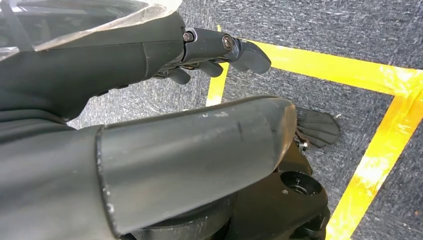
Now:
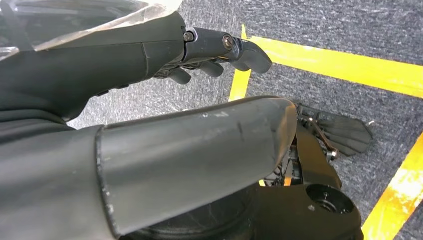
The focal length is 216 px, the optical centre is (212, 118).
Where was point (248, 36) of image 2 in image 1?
hidden
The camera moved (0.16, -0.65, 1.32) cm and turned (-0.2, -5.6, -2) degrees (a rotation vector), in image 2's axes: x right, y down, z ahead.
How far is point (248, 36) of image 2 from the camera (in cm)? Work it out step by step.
Match in image 1: hidden, so can't triangulate
Depth ≈ 67.9 cm
